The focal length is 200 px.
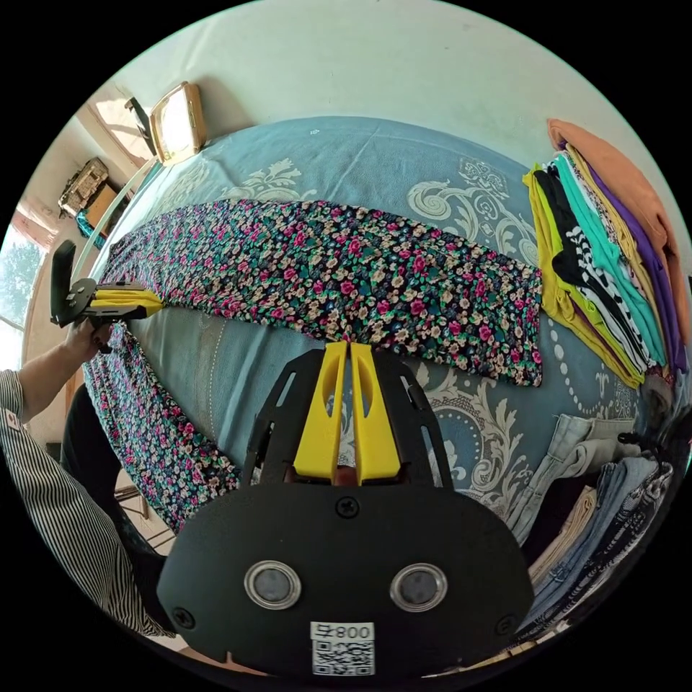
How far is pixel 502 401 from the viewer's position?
0.654 feet

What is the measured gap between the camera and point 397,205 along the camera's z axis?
278mm

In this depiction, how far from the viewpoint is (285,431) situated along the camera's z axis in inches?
2.70

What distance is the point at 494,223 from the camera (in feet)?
0.837

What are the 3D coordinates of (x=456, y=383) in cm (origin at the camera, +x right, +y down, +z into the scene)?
(12.3, 3.6, 20.9)

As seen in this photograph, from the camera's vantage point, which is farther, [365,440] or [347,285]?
[347,285]

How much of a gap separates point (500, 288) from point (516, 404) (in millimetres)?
153

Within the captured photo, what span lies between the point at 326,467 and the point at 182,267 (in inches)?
17.21

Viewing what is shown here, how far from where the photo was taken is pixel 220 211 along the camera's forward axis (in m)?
0.310

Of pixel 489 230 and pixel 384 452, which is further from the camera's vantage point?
pixel 489 230

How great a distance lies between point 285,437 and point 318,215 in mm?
317

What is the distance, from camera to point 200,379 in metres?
0.249

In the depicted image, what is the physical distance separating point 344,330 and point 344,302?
0.116ft

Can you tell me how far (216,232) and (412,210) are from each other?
357 mm

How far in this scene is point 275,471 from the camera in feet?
0.184

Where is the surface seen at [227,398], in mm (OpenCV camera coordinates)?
(-160, 63, 237)

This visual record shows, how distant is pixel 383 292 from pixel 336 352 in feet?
0.502

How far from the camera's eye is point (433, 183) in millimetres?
286

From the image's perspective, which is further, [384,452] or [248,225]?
[248,225]

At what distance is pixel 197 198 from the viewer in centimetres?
36.0

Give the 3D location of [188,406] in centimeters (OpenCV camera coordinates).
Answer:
(-24.1, 8.3, 24.4)
